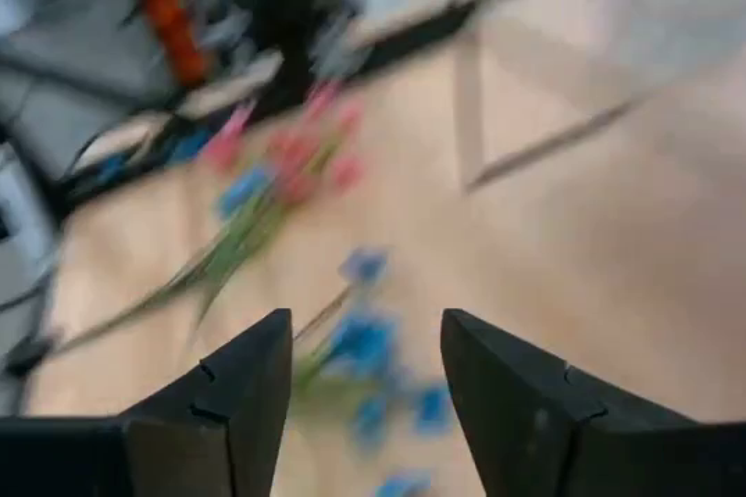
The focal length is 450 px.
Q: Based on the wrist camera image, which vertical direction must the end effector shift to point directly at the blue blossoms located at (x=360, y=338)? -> In the picture, down.
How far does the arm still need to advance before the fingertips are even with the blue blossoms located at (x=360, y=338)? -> About 17.7 cm, forward only.
